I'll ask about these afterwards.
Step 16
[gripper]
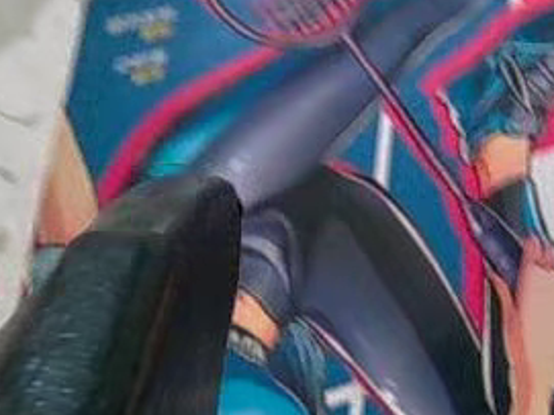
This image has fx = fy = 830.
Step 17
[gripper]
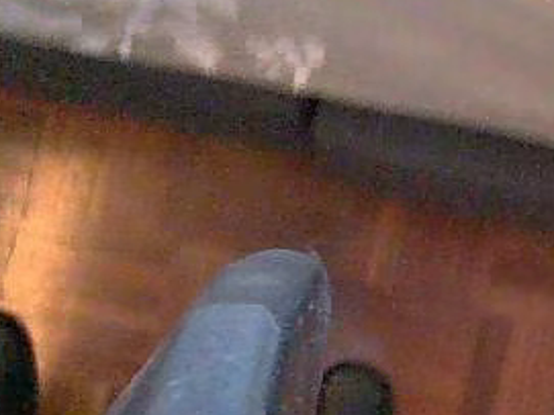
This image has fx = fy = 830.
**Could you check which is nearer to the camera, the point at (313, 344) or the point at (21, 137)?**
the point at (313, 344)

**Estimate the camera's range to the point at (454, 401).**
~68.3 centimetres

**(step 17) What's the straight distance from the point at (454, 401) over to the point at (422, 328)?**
~6.9 centimetres

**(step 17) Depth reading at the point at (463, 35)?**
~33.8 centimetres

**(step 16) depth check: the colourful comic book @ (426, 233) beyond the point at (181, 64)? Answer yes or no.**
no

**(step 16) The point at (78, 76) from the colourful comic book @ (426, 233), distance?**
~10.2 centimetres

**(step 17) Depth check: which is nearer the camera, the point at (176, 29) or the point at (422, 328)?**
the point at (176, 29)

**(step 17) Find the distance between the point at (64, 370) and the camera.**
~72.3 centimetres

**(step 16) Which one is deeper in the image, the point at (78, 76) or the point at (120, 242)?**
the point at (78, 76)

